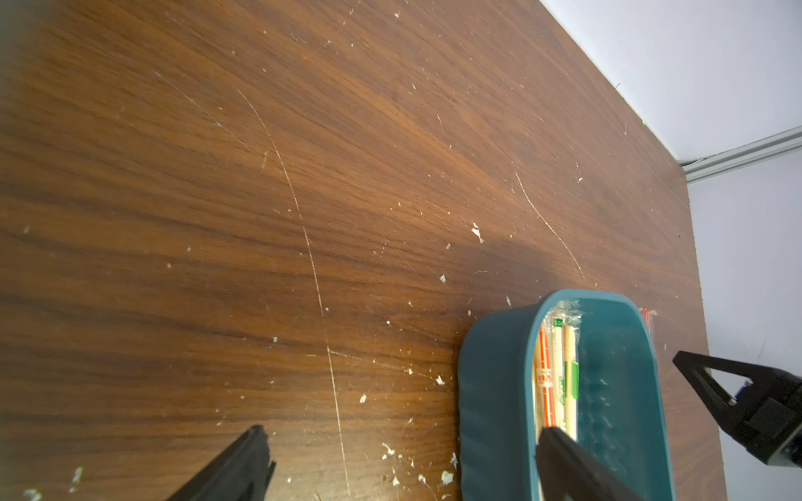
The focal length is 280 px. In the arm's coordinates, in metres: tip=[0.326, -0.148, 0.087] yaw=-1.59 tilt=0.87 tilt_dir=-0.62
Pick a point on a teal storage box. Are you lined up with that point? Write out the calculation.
Teal storage box: at (622, 433)
Spot straight below the gripper: (330, 394)
Error right in the picture ≈ 0.234 m
Error up in the picture ≈ -0.047 m
Picture right, in the arm's axes = (cos(yaw), sin(yaw)) = (cos(-1.59), sin(-1.59)) = (-0.019, -1.000)
Picture up, in the arm's axes = (-sin(yaw), cos(yaw)) = (1.000, -0.019)
Move = error right × picture right + error up × picture up = 0.234 × (-0.019, -1.000) + (-0.047) × (1.000, -0.019) = (-0.051, -0.233) m
Goal = tip + move = (0.326, -0.148) + (-0.051, -0.233) = (0.275, -0.381) m
Length of the move = √((-0.051)² + (-0.233)²) = 0.239 m
Lined up (within 0.02 m)? 0.239 ≥ 0.02, so no
